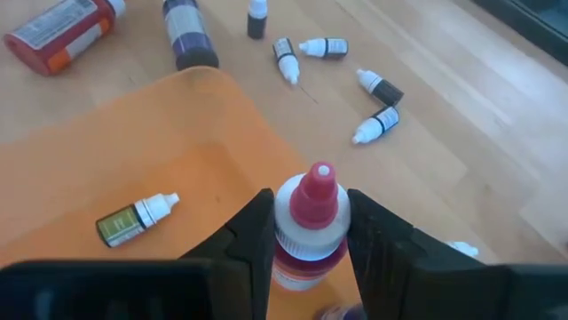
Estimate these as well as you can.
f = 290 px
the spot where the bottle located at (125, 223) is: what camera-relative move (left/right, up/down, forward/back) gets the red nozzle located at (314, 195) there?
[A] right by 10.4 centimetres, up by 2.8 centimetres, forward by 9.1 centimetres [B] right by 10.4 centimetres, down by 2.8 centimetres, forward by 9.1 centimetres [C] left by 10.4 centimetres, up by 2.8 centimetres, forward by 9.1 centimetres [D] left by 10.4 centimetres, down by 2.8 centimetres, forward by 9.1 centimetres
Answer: D
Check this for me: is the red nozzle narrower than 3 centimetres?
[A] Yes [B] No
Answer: A
